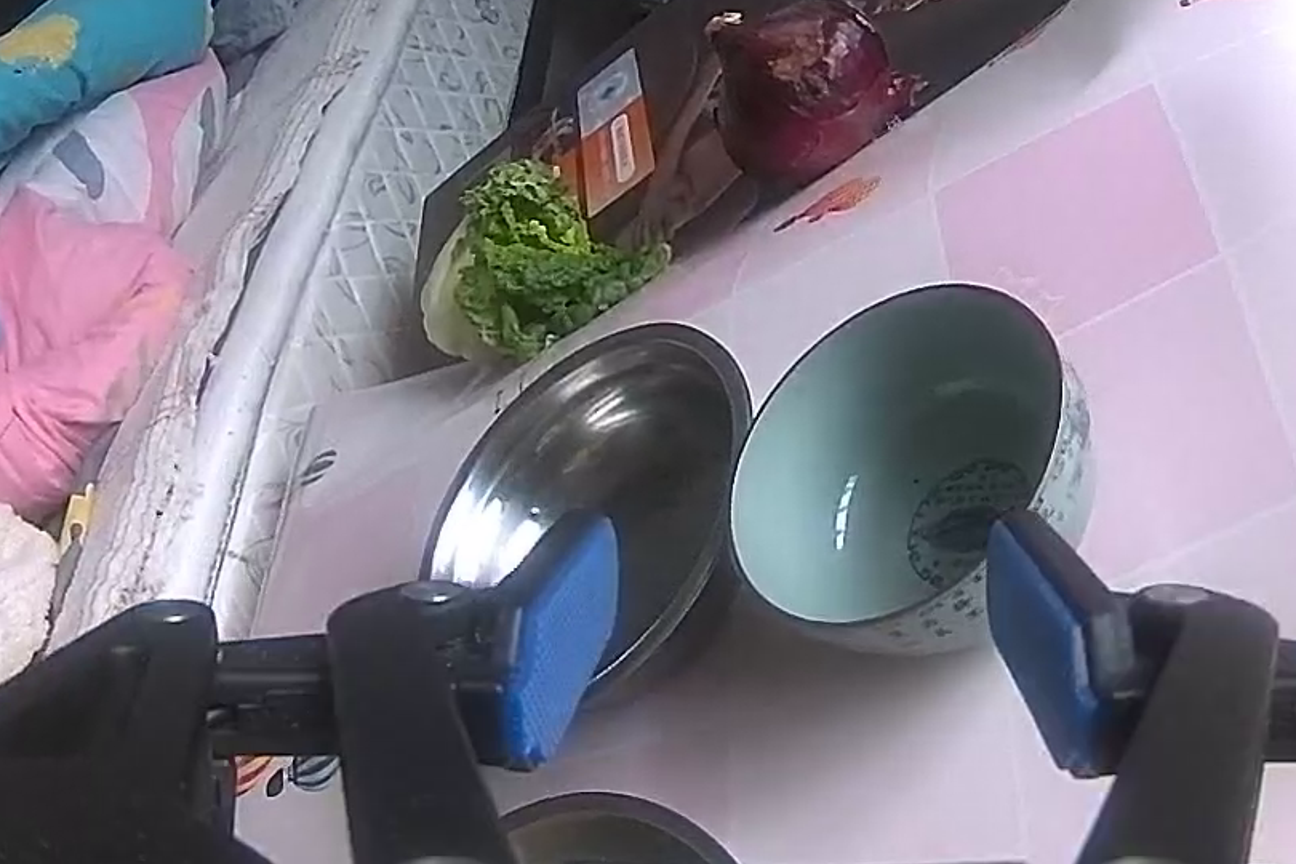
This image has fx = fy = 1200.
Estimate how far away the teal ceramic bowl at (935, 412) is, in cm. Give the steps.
Real size ≈ 12.0 cm
Edge pixels: (778, 611), (1050, 334)
Apparent size = √((1050 − 778)² + (611 − 334)²) = 388 px
Distance = focal length × real size ÷ apparent size = 1200 × 12.0 ÷ 388 = 37.1 cm
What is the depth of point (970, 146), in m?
0.53
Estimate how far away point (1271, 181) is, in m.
0.41
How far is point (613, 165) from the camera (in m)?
0.84
